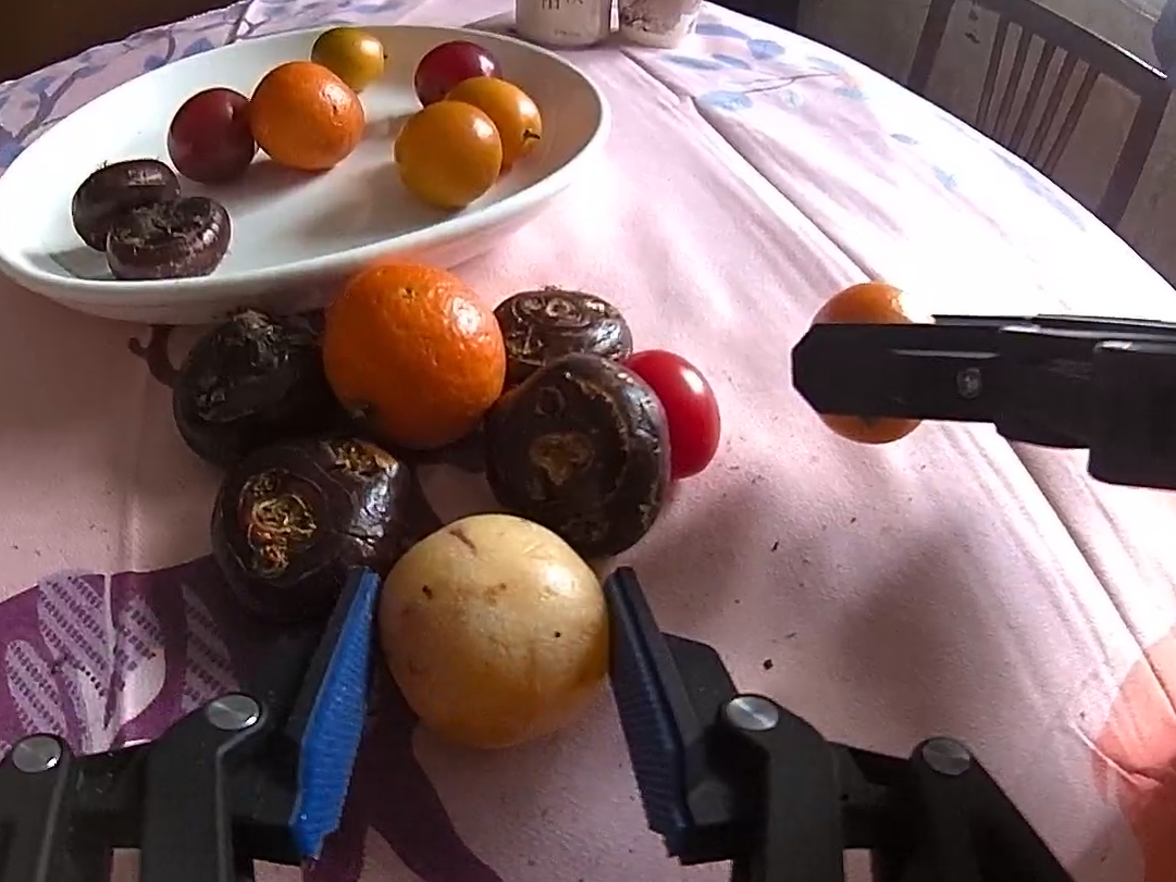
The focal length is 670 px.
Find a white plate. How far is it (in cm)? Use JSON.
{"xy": [302, 234], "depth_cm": 22.0}
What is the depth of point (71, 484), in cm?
15.9
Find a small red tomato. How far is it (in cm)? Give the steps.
Pixel: (695, 425)
Edge pixels: (657, 350), (706, 465)
Size in the image = √((706 − 657)² + (465 − 350)²) = 125 px
True size ≈ 2.9 cm
Depth = focal length × true size / size in the image = 670 × 2.9 / 125 = 15.5 cm
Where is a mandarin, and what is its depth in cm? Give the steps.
Pixel: (411, 342)
Edge pixels: (344, 289), (482, 417)
Size in the image = √((482 − 344)² + (417 − 289)²) = 188 px
True size ≈ 4.2 cm
Depth = focal length × true size / size in the image = 670 × 4.2 / 188 = 15.0 cm
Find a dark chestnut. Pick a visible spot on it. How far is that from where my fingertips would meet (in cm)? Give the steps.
Where the fingertips would meet: pixel (488, 597), depth ≈ 13.1 cm
Dark chestnut: pixel (581, 435), depth ≈ 13.4 cm
Forward = object depth − fingertip depth = 13.4 − 13.1 = 0.3 cm
Right of the fingertips ≈ 1.9 cm
Down from the fingertips ≈ -3.2 cm
Straight-line distance = √(forward² + right² + down²) = √(0.3² + 1.9² + (-3.2)²) = 3.7 cm
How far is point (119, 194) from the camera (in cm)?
19.0
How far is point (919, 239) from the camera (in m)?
0.24
